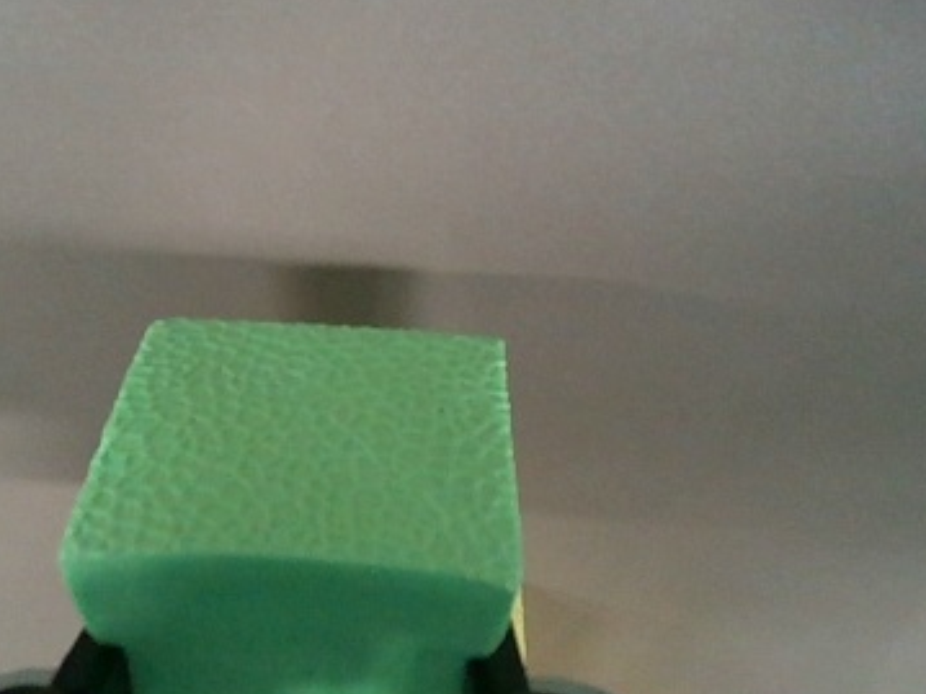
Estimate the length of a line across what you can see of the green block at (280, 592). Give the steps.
Actual span ≈ 5.6 cm
Endpoints: (72, 584), (512, 601)
Span in the image = √((512 − 72)² + (601 − 584)²) = 440 px
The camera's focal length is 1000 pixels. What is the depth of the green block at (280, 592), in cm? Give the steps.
Distance from the camera = focal length × actual span / span in the image = 1000 × 5.6 / 440 = 12.7 cm
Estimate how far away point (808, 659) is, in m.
0.271
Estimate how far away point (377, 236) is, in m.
0.200
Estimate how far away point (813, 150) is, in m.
0.188
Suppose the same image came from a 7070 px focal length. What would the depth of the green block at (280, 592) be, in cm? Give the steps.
Distance from the camera = focal length × actual span / span in the image = 7070 × 5.6 / 440 = 90.0 cm
